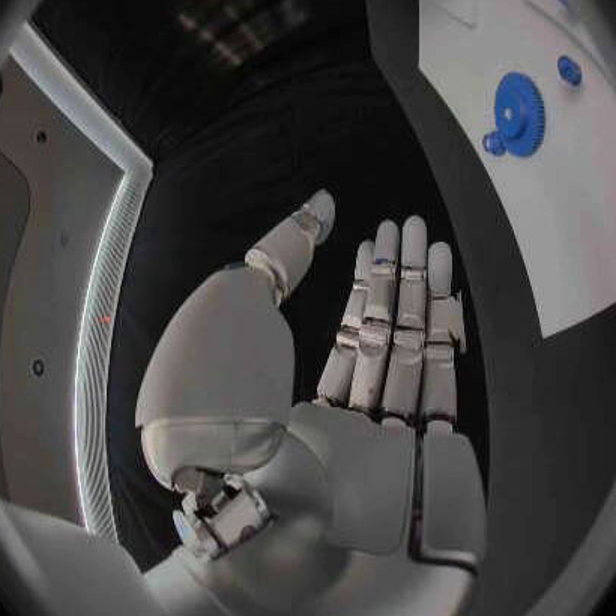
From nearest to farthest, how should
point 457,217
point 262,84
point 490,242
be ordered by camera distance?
point 490,242
point 457,217
point 262,84

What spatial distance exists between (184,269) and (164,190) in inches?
26.28

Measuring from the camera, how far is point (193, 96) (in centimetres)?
93.6

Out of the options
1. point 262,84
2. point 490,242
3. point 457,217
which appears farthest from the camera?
point 262,84

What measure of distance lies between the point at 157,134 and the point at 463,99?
5.885 feet

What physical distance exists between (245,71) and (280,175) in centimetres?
78.2

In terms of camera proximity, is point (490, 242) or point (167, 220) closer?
point (490, 242)

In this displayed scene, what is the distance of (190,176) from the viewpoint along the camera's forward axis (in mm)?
1014

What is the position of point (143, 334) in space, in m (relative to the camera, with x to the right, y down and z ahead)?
(-0.895, 0.132, 0.910)

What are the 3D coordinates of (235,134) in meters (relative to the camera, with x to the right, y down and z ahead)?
(-0.413, -0.776, 0.947)

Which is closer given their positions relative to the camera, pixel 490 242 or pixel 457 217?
pixel 490 242

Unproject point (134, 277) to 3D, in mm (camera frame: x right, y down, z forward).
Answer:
(-1121, -137, 1041)

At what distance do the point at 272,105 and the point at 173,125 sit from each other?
804 mm

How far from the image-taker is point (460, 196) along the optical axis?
0.26 m

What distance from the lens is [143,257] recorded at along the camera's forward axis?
1.03 metres

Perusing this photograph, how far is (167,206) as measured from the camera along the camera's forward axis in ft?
3.40

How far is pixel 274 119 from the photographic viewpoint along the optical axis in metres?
0.87

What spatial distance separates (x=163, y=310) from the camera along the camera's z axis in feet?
2.87

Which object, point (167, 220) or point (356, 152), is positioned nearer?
point (356, 152)

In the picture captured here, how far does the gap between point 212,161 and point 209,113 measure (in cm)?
44.3

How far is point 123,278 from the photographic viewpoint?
1.09m

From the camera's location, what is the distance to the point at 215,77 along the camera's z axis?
0.88 metres

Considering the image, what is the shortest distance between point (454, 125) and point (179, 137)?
1695 mm
